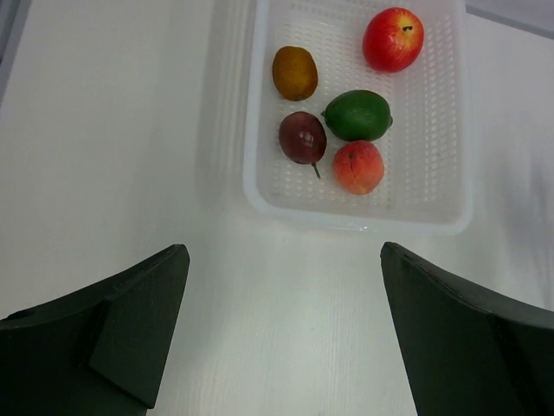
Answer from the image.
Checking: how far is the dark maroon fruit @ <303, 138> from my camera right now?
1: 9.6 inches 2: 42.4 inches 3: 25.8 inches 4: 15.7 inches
4: 15.7 inches
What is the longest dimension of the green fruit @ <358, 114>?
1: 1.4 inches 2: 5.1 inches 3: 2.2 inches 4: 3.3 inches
4: 3.3 inches
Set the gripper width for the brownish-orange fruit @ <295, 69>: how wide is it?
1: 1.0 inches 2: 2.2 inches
2: 2.2 inches
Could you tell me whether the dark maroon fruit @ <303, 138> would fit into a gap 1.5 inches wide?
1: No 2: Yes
1: No
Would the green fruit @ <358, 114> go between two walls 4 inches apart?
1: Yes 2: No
1: Yes
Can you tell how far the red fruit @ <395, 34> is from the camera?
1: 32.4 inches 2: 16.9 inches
2: 16.9 inches
